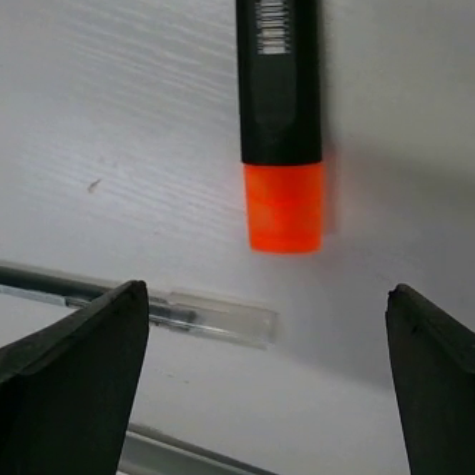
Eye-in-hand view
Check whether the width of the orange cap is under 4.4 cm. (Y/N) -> Y
